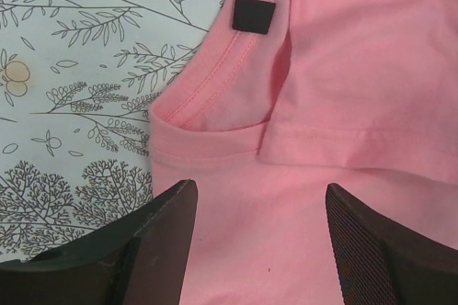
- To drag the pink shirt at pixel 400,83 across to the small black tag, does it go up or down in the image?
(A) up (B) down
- (A) up
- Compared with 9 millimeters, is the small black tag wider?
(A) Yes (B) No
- (A) Yes
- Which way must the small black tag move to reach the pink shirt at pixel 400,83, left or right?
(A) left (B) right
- (B) right
